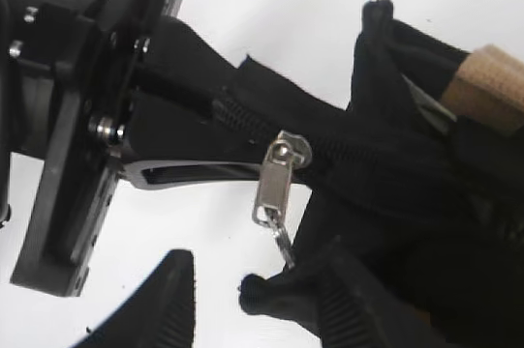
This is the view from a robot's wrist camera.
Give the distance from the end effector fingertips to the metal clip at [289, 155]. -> roughly 3.6 cm
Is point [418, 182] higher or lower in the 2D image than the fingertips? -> higher
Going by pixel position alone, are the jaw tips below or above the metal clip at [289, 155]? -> below
